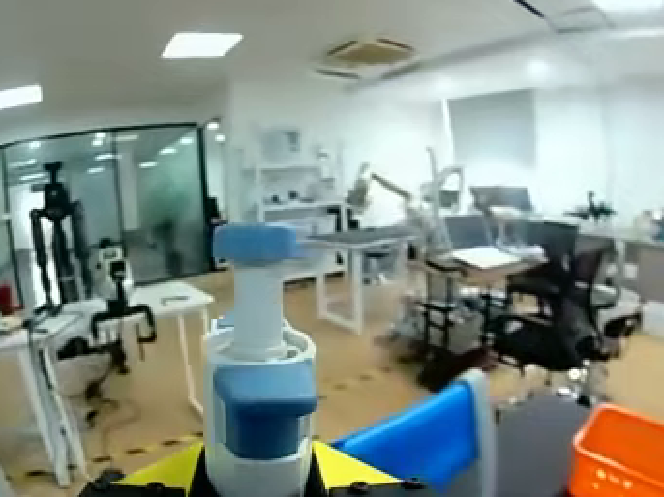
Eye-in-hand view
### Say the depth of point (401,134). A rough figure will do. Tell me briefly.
I'd say 6.0 m.

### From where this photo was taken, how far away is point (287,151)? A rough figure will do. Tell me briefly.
Depth: 4.8 m.

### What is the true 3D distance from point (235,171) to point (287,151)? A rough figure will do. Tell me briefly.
I'd say 0.7 m.

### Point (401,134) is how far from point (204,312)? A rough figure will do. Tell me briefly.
5.0 m or so.

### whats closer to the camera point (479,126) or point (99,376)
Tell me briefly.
Point (99,376) is nearer.

